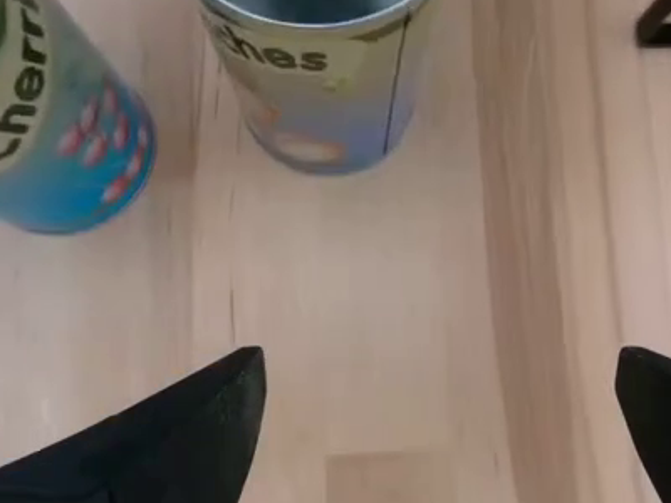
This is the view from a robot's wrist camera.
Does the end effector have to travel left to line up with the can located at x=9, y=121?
Yes.
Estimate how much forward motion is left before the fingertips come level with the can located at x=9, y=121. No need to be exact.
4 cm.
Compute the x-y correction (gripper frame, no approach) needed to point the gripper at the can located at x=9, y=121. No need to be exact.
Left 10 cm; up 4 cm.
